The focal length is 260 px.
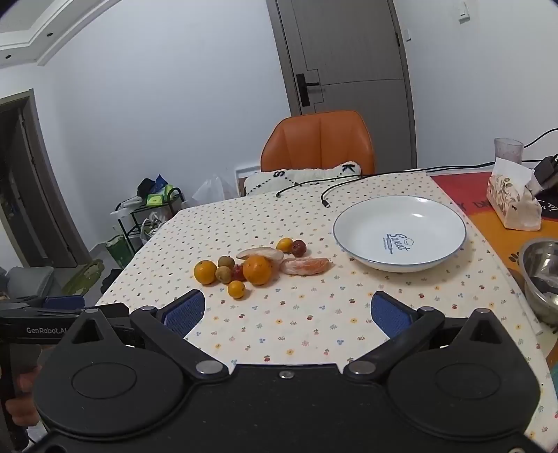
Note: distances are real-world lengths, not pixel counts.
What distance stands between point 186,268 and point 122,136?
2.05 meters

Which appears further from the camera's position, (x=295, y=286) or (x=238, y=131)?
(x=238, y=131)

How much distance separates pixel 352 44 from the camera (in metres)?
1.42

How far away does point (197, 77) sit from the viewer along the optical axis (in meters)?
1.60

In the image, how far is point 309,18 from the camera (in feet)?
4.43

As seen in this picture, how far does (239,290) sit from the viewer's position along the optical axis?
35.2 centimetres

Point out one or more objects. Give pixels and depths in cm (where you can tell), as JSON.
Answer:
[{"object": "empty white bowl", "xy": [433, 258]}, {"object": "small orange", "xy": [236, 290], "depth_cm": 35.2}, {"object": "steel bowl", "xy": [540, 271]}]

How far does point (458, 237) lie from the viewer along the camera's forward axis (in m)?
0.32

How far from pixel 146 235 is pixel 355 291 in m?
1.92

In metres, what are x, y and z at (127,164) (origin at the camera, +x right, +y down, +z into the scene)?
(-1.418, -0.579, 1.955)

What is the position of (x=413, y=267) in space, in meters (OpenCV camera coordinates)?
(0.153, 0.045, 0.288)

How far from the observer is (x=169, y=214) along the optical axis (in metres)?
1.93

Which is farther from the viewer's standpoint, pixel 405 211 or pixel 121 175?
pixel 121 175

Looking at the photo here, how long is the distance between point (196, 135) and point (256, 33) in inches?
35.52

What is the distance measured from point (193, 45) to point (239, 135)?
82.1cm

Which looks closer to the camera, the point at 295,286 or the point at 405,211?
the point at 295,286

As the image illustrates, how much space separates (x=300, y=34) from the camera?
4.639 ft

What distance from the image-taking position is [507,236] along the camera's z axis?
0.33m
